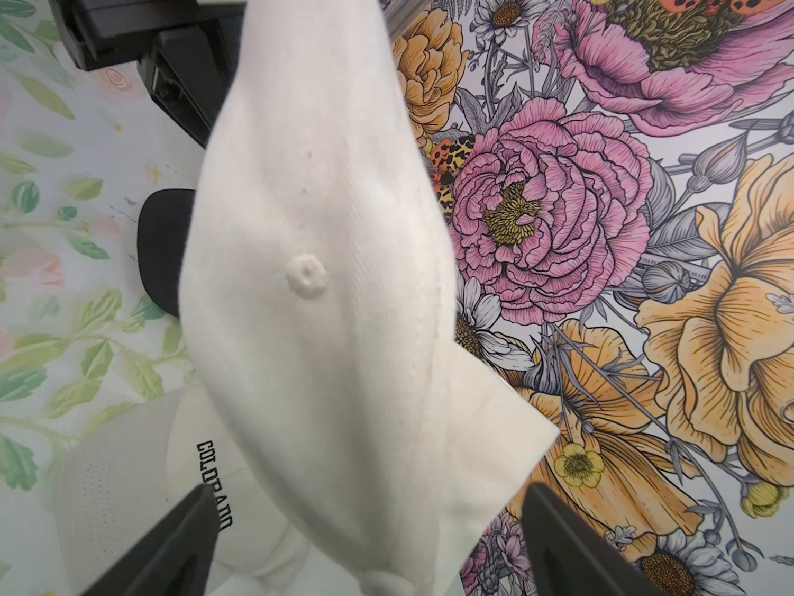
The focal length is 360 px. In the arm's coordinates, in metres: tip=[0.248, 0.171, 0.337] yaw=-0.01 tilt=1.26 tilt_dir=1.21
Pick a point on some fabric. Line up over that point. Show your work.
Fabric: pixel (321, 253)
Spot straight below the gripper: (64, 546)
Offset right in the image ≈ -0.036 m, ignoring height (the point only appears right of the landing spot because of the viewpoint)
Offset up in the image ≈ 0.047 m
Image right, in the arm's axes = (cos(yaw), sin(yaw)) = (cos(-0.01), sin(-0.01)) = (1.000, -0.010)
Image up, in the arm's axes = (-sin(yaw), cos(yaw)) = (0.010, 1.000)
Move = offset right * image right + offset up * image up = -0.036 * (1.000, -0.010) + 0.047 * (0.010, 1.000) = (-0.036, 0.047) m
Goal = tip + move = (0.248, 0.171) + (-0.036, 0.047) = (0.212, 0.218) m
Distance to move = sqrt((-0.036)^2 + 0.047^2) = 0.059 m
Lined up before the move (within 0.02 m)? 0.059 >= 0.02, so no
